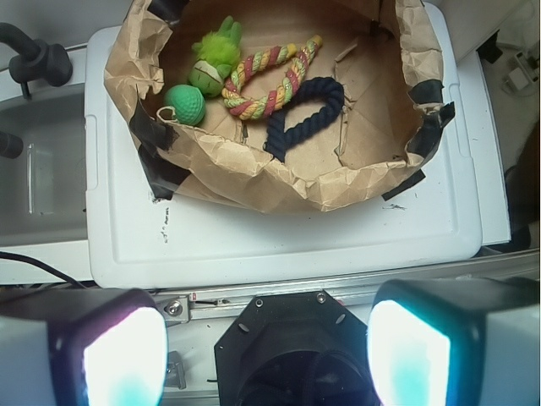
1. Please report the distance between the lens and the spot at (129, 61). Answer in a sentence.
The camera depth at the spot at (129, 61) is 19.6 cm.
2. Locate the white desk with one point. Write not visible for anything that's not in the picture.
(280, 242)
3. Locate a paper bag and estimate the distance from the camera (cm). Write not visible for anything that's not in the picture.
(254, 182), 18.4 cm
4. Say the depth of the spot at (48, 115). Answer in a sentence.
The range from the camera to the spot at (48, 115) is 30.8 cm.
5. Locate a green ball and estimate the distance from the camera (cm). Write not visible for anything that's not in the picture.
(185, 105), 26.0 cm
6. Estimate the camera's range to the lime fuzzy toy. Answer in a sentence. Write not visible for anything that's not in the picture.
In camera coordinates, the lime fuzzy toy has a depth of 26.1 cm.
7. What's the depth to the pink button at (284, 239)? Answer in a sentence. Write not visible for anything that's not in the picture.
not visible
